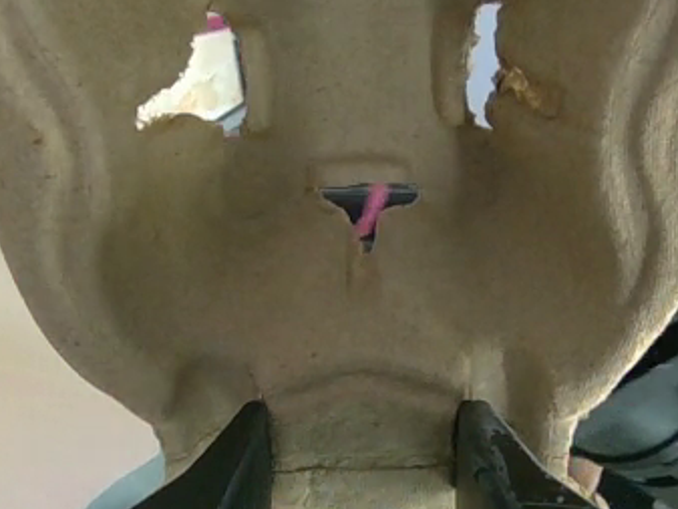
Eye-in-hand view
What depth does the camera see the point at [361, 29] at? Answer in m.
0.143 metres.

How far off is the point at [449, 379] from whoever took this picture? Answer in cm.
14.0 centimetres.

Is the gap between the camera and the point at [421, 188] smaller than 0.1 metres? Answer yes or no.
No.

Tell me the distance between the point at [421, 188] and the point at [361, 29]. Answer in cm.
2.8 centimetres.

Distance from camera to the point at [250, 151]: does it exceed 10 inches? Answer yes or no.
No.

